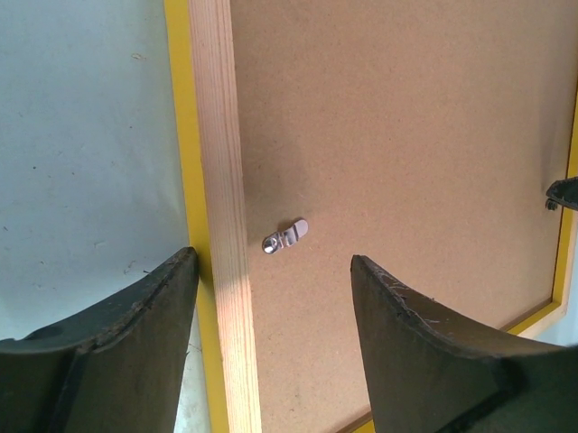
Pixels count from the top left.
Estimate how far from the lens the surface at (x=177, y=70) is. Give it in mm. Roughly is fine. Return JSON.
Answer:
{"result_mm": 131}
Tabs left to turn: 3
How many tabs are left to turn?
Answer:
There are 3 tabs left to turn.
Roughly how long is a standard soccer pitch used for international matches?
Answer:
A soccer pitch for international matches is roughly 100 to 110 metres long.
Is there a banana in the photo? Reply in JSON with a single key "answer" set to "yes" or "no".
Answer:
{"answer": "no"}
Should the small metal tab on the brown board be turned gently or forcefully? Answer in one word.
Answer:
Gently
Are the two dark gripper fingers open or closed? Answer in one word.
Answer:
Open
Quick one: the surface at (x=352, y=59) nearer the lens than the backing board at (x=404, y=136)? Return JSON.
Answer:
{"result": true}
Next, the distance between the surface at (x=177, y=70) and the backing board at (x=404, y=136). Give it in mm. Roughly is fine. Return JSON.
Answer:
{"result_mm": 125}
